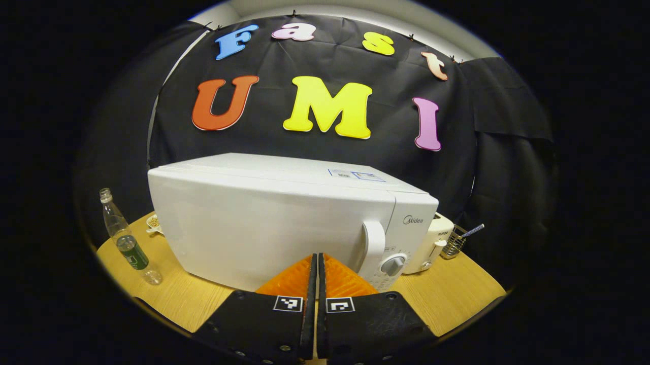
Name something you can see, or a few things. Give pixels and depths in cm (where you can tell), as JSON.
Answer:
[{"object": "wooden table", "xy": [447, 294]}, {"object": "closed white microwave oven", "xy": [284, 223], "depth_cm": 15.1}]

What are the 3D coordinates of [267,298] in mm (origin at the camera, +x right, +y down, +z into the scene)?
(-32, 74, 67)

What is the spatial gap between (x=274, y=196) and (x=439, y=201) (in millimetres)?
798

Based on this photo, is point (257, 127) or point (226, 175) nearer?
point (226, 175)

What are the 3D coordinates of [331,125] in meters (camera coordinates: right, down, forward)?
(0.031, -0.252, 0.573)

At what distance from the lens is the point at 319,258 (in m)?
0.135

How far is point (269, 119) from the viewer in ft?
1.760

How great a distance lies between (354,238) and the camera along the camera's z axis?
0.527 feet

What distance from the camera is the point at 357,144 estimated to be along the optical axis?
1.941ft

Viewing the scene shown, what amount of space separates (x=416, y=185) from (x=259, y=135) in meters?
0.684

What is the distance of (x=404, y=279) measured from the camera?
27.7 cm

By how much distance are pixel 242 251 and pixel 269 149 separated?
18.67 inches

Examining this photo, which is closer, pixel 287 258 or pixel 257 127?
pixel 287 258

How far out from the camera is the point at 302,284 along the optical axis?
93 mm

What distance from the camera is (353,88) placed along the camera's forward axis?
1.803 ft

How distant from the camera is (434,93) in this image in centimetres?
55.5

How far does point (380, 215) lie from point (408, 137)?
587 millimetres

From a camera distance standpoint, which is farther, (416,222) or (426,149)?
(426,149)
